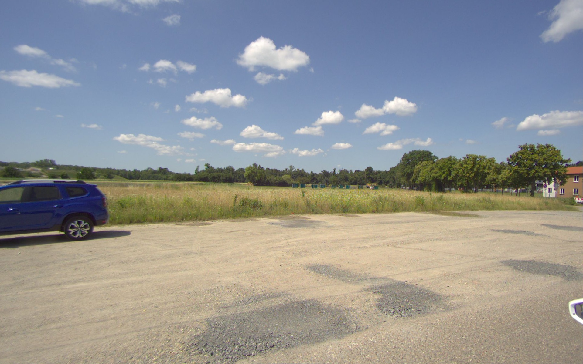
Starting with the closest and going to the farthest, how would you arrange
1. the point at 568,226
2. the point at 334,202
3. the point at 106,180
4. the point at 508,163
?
the point at 568,226
the point at 334,202
the point at 508,163
the point at 106,180

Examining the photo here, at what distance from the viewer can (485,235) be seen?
10016mm

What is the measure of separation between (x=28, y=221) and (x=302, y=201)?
42.7 ft

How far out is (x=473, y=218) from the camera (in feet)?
52.9

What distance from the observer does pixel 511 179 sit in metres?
57.4

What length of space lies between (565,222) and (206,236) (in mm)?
16559

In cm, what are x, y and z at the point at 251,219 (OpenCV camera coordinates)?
(-198, 156, 1387)

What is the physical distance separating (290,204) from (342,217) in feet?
12.7

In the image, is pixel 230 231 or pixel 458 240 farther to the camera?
pixel 230 231

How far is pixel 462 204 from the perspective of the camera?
988 inches

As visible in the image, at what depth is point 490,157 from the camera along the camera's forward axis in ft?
248

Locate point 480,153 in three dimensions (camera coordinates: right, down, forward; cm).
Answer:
(4829, -772, 7743)

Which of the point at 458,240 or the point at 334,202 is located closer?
the point at 458,240

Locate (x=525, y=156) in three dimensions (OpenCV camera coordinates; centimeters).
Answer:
(3933, -452, 5079)

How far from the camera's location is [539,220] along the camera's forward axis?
15455 millimetres

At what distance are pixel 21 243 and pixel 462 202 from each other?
2785 cm

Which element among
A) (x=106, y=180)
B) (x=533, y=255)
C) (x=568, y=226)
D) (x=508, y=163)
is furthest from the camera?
(x=106, y=180)

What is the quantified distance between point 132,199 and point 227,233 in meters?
6.46

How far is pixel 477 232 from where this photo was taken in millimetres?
10907

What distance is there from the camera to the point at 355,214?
57.5ft

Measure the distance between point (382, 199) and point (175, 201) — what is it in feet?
47.6

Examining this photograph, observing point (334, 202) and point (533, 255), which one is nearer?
point (533, 255)

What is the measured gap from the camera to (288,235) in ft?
31.7
